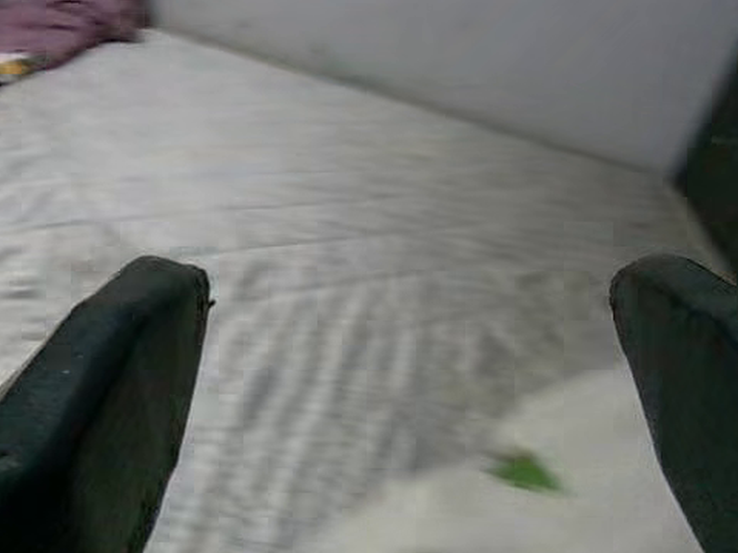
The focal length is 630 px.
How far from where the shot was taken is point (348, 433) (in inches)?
23.47

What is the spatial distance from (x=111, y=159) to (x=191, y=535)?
602mm

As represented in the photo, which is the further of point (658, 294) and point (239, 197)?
point (239, 197)

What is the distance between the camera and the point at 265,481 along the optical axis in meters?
0.533

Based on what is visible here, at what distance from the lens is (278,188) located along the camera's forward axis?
93.9cm

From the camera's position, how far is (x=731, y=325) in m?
0.074

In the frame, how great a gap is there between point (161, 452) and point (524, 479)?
0.372 meters

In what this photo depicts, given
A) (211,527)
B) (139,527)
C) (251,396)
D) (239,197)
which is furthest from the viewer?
(239,197)

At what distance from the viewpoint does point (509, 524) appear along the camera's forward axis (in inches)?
15.14

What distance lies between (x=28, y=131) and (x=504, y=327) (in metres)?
0.730

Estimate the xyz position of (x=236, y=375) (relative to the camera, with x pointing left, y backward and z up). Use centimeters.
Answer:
(12.9, -62.1, -9.5)

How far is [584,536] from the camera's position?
37.8 cm

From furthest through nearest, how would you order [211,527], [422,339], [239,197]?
[239,197]
[422,339]
[211,527]

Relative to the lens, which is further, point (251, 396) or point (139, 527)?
point (251, 396)

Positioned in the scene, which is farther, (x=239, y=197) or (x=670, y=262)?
(x=239, y=197)

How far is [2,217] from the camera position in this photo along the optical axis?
0.734 meters

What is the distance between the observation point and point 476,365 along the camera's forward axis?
72.0cm

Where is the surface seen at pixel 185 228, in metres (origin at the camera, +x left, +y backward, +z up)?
(0.234, -0.802, 0.061)

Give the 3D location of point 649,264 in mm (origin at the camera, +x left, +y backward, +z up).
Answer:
(-43, -97, 2)

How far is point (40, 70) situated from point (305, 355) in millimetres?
803

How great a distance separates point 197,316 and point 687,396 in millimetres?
70

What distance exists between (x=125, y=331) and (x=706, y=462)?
0.236ft

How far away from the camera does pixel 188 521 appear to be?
0.490 m
